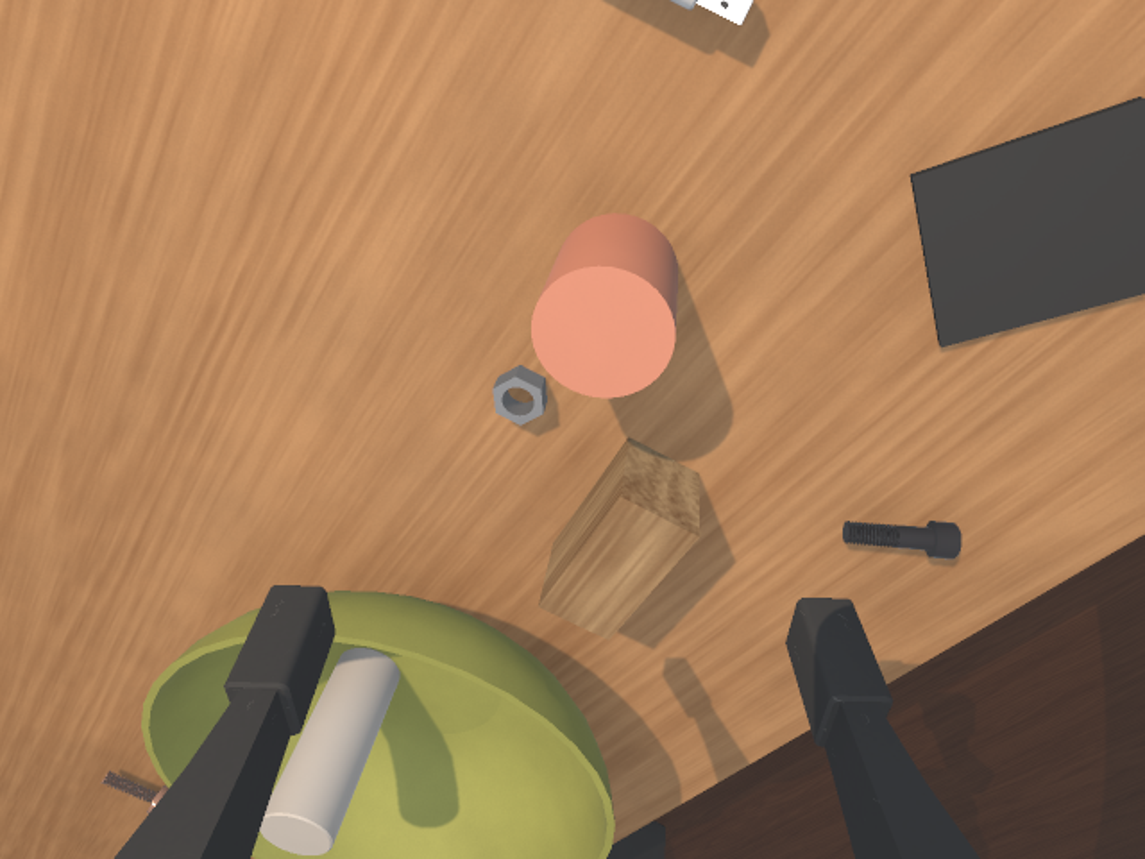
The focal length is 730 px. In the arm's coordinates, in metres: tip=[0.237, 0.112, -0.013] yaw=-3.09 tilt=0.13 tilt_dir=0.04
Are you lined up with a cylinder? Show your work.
Cylinder: at (609, 308)
Going straight down, the gripper lands at: (611, 361)
Gap right in the image ≈ -0.002 m
Gap up in the image ≈ 0.015 m
Image right, in the arm's axes = (cos(yaw), sin(yaw)) = (cos(-3.09), sin(-3.09)) = (-0.999, -0.052)
Image up, in the arm's axes = (-sin(yaw), cos(yaw)) = (0.052, -0.999)
Move = gap right · image right + gap up · image up = -0.002 · (-0.999, -0.052) + 0.015 · (0.052, -0.999) = (0.003, -0.015) m
Goal = tip + move = (0.237, 0.112) + (0.003, -0.015) = (0.240, 0.097) m
Length of the move = √(0.003² + (-0.015)²) = 0.015 m
Lined up (within 0.02 m)? 0.015 < 0.02, so yes
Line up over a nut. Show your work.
Nut: at (517, 407)
Going straight down, the gripper lands at: (611, 361)
Gap right in the image ≈ -0.033 m
Gap up in the image ≈ -0.040 m
Image right, in the arm's axes = (cos(yaw), sin(yaw)) = (cos(-3.09), sin(-3.09)) = (-0.999, -0.052)
Image up, in the arm's axes = (-sin(yaw), cos(yaw)) = (0.052, -0.999)
Move = gap right · image right + gap up · image up = -0.033 · (-0.999, -0.052) + (-0.040) · (0.052, -0.999) = (0.031, 0.042) m
Goal = tip + move = (0.237, 0.112) + (0.031, 0.042) = (0.268, 0.154) m
Length of the move = √(0.031² + 0.042²) = 0.052 m
Lined up before the move (within 0.02 m)? 0.052 ≥ 0.02, so no
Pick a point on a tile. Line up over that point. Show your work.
Tile: at (1036, 224)
Going straight down, the gripper lands at: (611, 361)
Gap right in the image ≈ 0.107 m
Gap up in the image ≈ 0.032 m
Image right, in the arm's axes = (cos(yaw), sin(yaw)) = (cos(-3.09), sin(-3.09)) = (-0.999, -0.052)
Image up, in the arm's axes = (-sin(yaw), cos(yaw)) = (0.052, -0.999)
Move = gap right · image right + gap up · image up = 0.107 · (-0.999, -0.052) + 0.032 · (0.052, -0.999) = (-0.105, -0.038) m
Goal = tip + move = (0.237, 0.112) + (-0.105, -0.038) = (0.132, 0.074) m
Length of the move = √((-0.105)² + (-0.038)²) = 0.112 m
Lined up before the move (within 0.02 m)? 0.112 ≥ 0.02, so no
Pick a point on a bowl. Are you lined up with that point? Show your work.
Bowl: at (430, 741)
Going straight down, the gripper lands at: (611, 361)
Gap right in the image ≈ -0.080 m
Gap up in the image ≈ -0.238 m
Image right, in the arm's axes = (cos(yaw), sin(yaw)) = (cos(-3.09), sin(-3.09)) = (-0.999, -0.052)
Image up, in the arm's axes = (-sin(yaw), cos(yaw)) = (0.052, -0.999)
Move = gap right · image right + gap up · image up = -0.080 · (-0.999, -0.052) + (-0.238) · (0.052, -0.999) = (0.068, 0.242) m
Goal = tip + move = (0.237, 0.112) + (0.068, 0.242) = (0.305, 0.354) m
Length of the move = √(0.068² + 0.242²) = 0.251 m
Lined up (within 0.02 m)? 0.251 ≥ 0.02, so no
